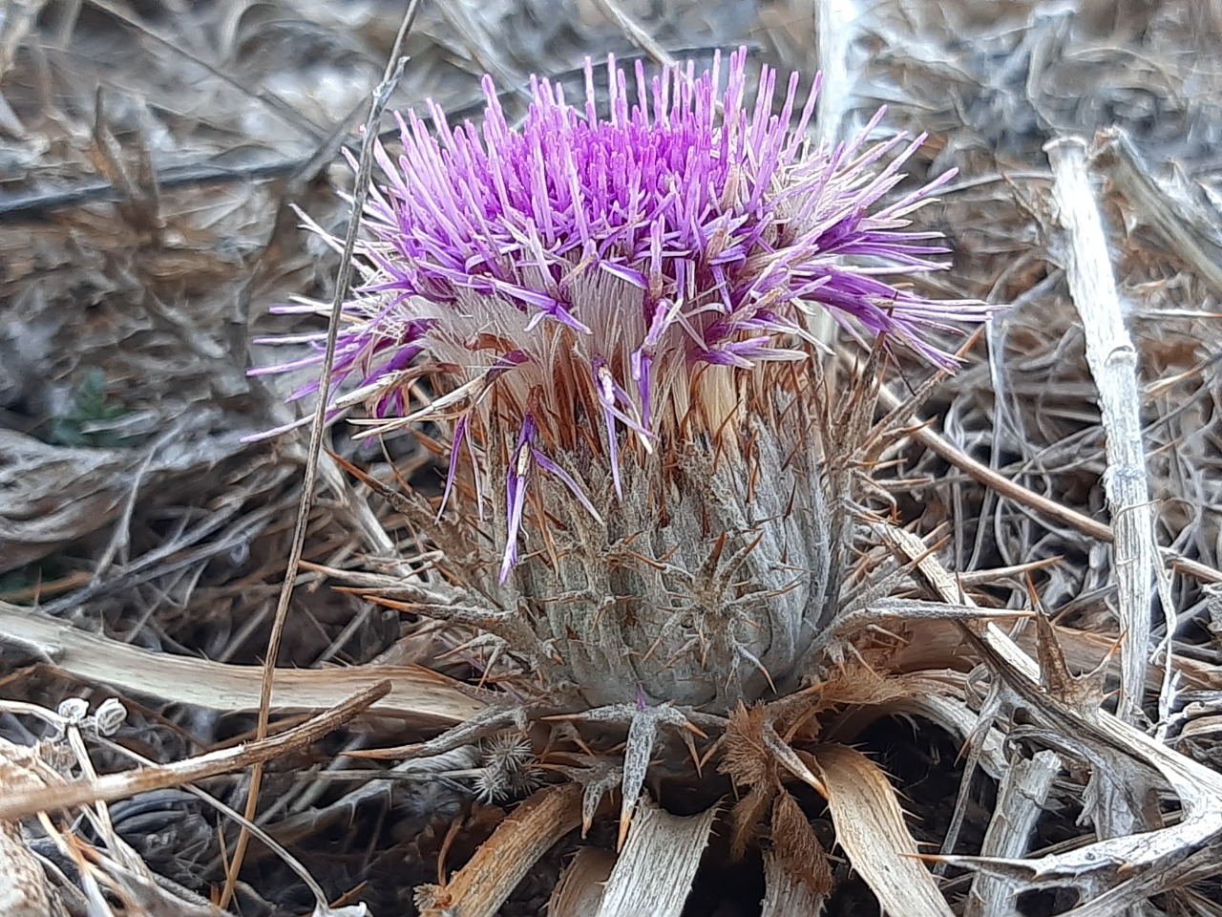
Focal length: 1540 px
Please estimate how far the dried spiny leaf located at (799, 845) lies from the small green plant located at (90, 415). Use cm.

11.0

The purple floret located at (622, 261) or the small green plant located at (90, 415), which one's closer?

purple floret

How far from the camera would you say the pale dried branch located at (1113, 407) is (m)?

0.155

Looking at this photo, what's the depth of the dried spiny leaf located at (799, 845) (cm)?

13.7

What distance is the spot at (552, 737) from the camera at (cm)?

14.9

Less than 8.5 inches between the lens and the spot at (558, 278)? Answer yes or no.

Yes

